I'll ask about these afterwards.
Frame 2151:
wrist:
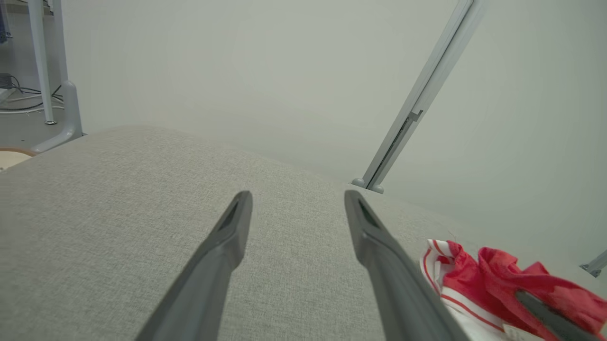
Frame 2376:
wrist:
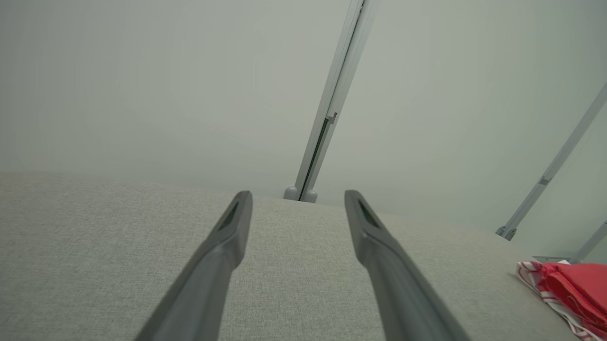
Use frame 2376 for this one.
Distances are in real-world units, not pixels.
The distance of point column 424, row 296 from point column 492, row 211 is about 1234 millimeters.
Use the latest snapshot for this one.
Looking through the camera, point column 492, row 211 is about 993 millimeters away.
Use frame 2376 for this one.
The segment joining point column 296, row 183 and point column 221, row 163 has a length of 238 millimeters.
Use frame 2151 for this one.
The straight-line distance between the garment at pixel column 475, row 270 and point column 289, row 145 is 575 millimeters.
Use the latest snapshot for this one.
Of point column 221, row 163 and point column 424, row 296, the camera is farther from point column 221, row 163.
